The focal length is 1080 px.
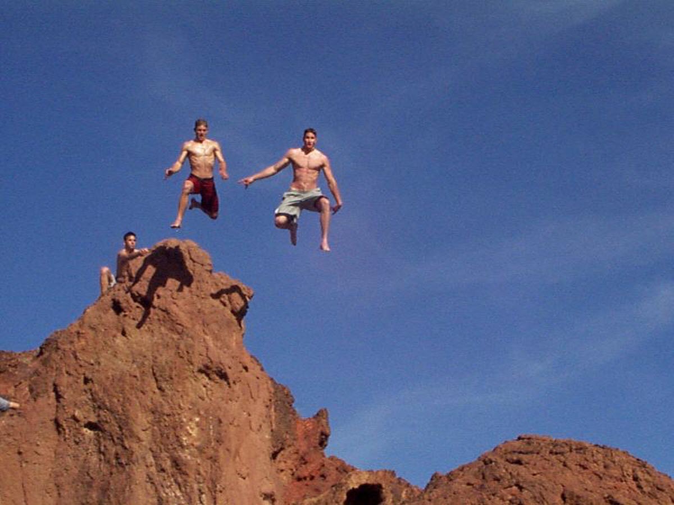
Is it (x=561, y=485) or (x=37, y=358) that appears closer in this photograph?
(x=561, y=485)

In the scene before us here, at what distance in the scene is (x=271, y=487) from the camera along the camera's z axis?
2245cm

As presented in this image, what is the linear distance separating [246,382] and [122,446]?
10.6ft

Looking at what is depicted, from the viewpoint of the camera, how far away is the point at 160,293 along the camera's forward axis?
23516mm

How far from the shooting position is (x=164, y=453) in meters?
21.4

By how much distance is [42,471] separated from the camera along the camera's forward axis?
2161 centimetres

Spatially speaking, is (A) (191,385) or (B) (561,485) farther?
(A) (191,385)

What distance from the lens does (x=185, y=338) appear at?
2286 cm

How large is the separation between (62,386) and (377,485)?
22.4 ft

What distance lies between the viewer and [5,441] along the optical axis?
21.9 m

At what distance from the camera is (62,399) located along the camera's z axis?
22328mm

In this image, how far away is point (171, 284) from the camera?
23.7m

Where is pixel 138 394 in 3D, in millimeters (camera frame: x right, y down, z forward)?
(-4034, 2893, 22031)

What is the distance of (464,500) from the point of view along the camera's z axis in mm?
18422

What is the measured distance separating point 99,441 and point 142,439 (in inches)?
37.0

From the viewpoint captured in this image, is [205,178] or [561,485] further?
[205,178]

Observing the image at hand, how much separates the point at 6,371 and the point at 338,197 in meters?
8.04

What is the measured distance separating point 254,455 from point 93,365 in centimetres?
384

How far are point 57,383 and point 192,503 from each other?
413 centimetres

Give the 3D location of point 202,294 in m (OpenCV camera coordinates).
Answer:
(-2.97, 0.93, 23.91)

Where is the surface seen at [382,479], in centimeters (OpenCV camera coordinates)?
(95, 470, 2245)
